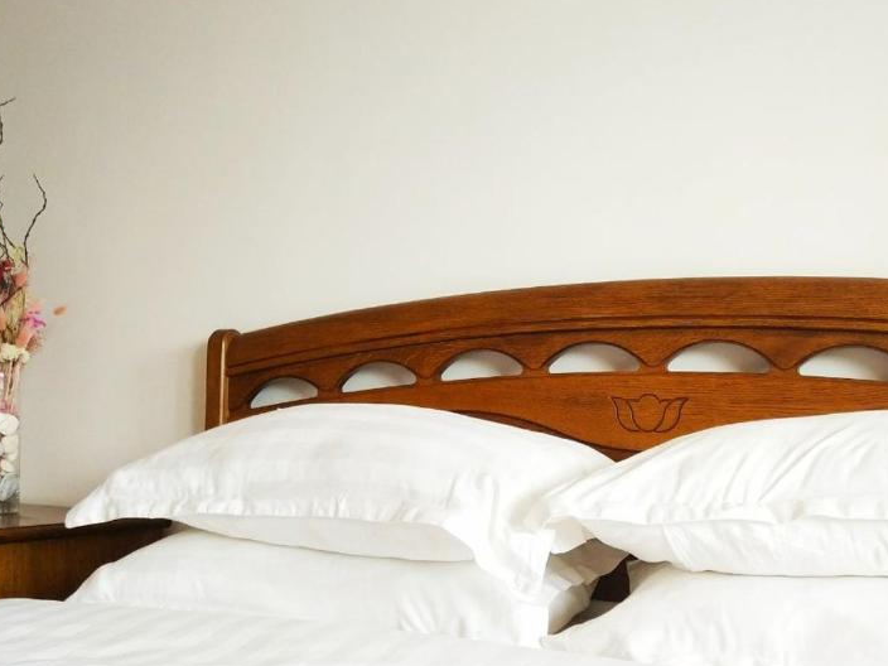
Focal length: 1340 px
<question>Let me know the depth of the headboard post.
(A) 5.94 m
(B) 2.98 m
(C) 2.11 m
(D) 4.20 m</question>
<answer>C</answer>
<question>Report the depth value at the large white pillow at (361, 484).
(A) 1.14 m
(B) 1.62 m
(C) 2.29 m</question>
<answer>B</answer>
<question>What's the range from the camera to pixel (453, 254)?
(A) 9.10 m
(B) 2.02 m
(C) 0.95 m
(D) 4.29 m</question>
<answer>B</answer>
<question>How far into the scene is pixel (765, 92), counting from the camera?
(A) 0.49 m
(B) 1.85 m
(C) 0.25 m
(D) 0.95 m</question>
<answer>B</answer>
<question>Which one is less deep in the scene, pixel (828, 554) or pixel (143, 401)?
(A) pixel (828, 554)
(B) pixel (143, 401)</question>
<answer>A</answer>
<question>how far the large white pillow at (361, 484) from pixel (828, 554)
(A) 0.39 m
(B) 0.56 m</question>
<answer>B</answer>
